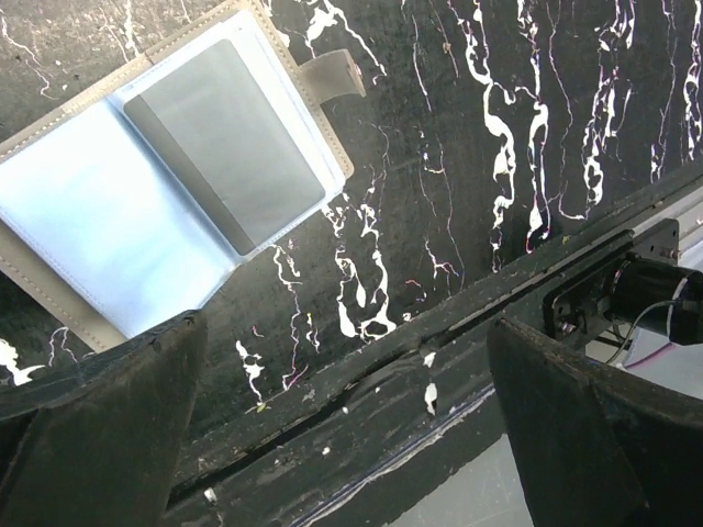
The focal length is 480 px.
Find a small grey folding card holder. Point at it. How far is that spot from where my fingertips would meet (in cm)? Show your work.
Where the fingertips would meet: pixel (345, 324), depth ≈ 14.9 cm
Small grey folding card holder: pixel (116, 208), depth ≈ 19.7 cm
Forward = object depth - fingertip depth = 19.7 - 14.9 = 4.8 cm
Right of the fingertips ≈ -9.6 cm
Down from the fingertips ≈ -4.3 cm
Distance = √(forward² + right² + down²) = √(4.8² + (-9.6)² + (-4.3)²) = 11.6 cm
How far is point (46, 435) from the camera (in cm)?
7.3
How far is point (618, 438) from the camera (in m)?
0.078
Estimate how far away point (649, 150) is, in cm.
43.5
